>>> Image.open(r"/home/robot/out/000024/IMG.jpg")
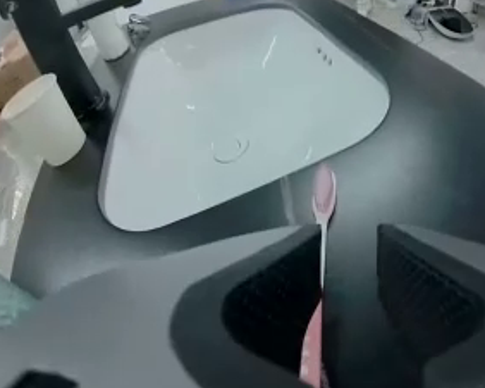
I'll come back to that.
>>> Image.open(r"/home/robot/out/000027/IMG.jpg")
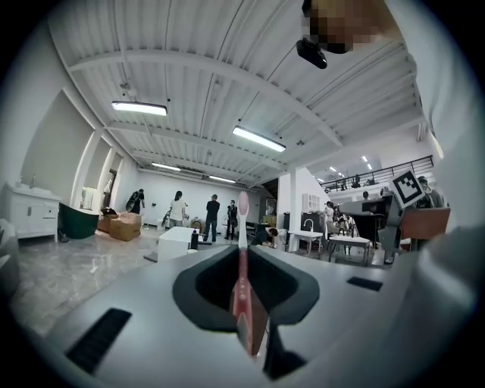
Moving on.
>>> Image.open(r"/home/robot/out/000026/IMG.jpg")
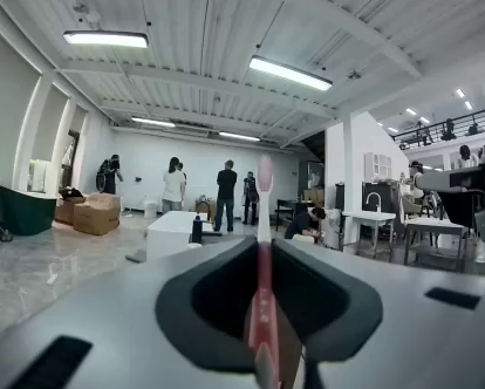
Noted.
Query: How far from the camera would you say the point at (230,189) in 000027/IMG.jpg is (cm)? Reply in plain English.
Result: The depth of the point at (230,189) in 000027/IMG.jpg is 558.7 cm.
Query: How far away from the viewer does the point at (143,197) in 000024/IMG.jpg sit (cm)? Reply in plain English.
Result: The camera is separated from the point at (143,197) in 000024/IMG.jpg by 24.1 cm.
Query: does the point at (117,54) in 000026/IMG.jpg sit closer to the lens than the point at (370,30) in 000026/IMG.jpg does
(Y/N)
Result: N.
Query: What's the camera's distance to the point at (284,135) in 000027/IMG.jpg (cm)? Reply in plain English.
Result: Looking through the camera, the point at (284,135) in 000027/IMG.jpg is about 233.4 cm away.
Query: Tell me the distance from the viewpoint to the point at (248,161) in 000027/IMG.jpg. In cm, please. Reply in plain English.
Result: From the lens, the point at (248,161) in 000027/IMG.jpg is about 378.6 cm away.
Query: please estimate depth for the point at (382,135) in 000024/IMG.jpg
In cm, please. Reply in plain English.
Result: The estimated depth of the point at (382,135) in 000024/IMG.jpg from the camera is 19.0 cm.
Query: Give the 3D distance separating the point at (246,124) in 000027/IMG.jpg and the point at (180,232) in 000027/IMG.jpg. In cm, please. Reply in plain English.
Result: A straight line from the point at (246,124) in 000027/IMG.jpg to the point at (180,232) in 000027/IMG.jpg would be 268.3 cm long.
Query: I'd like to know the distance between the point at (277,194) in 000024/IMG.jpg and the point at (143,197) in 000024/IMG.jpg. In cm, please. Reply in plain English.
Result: The distance from the point at (277,194) in 000024/IMG.jpg to the point at (143,197) in 000024/IMG.jpg is 11.8 cm.
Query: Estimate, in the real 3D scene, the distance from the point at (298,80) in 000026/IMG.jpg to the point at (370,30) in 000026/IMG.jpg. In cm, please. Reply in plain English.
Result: Measured point to point, the point at (298,80) in 000026/IMG.jpg and the point at (370,30) in 000026/IMG.jpg are 106.9 cm apart.
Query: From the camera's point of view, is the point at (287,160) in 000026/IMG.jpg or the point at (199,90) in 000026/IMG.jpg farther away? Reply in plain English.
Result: Of the point at (199,90) in 000026/IMG.jpg and the point at (287,160) in 000026/IMG.jpg, the more distant from the viewpoint is the point at (287,160) in 000026/IMG.jpg.
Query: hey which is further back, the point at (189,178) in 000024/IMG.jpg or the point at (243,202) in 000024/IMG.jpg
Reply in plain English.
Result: Of the point at (189,178) in 000024/IMG.jpg and the point at (243,202) in 000024/IMG.jpg, the camera is farther from the point at (189,178) in 000024/IMG.jpg.
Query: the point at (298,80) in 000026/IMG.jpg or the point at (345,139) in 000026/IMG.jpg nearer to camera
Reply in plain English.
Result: Between the point at (345,139) in 000026/IMG.jpg and the point at (298,80) in 000026/IMG.jpg, the nearer to the camera turns out to be the point at (298,80) in 000026/IMG.jpg.
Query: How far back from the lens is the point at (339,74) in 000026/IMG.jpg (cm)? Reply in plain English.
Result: The range from the camera to the point at (339,74) in 000026/IMG.jpg is 199.2 cm.
